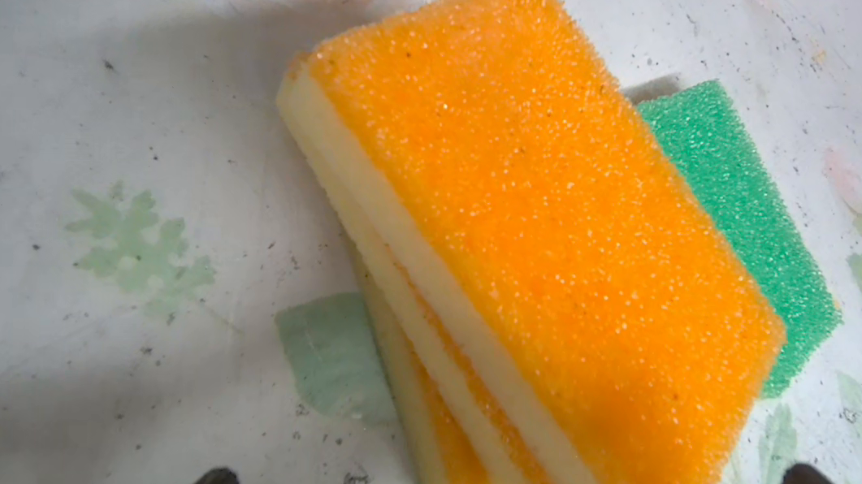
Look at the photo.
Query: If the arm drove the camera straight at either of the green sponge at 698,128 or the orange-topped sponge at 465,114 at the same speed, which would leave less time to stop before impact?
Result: the orange-topped sponge
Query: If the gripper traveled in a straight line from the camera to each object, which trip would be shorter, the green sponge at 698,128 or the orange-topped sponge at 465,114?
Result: the orange-topped sponge
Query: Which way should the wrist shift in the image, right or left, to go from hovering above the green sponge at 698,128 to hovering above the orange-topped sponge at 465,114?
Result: left
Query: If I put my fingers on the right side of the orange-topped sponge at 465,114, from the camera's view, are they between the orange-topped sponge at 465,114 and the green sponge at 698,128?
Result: yes
